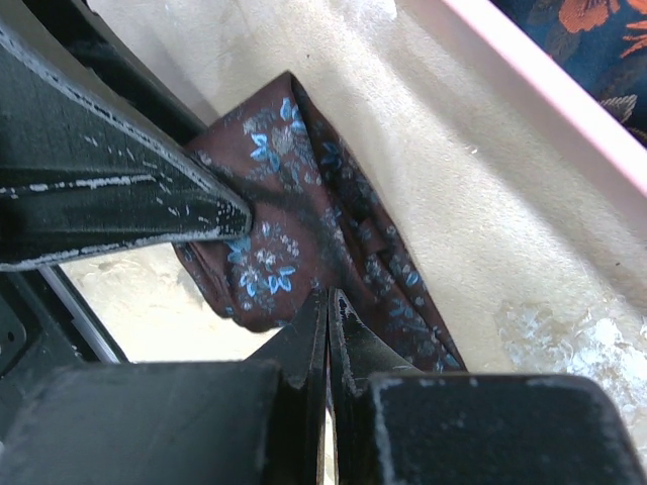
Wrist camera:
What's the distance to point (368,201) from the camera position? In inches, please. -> 6.4
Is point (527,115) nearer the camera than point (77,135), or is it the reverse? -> point (77,135)
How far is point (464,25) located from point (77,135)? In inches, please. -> 4.0
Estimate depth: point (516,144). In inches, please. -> 5.8
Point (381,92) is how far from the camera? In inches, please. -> 6.4
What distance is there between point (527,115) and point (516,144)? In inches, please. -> 0.4
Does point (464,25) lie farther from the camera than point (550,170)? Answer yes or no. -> no
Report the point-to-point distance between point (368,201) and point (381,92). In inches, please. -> 1.8
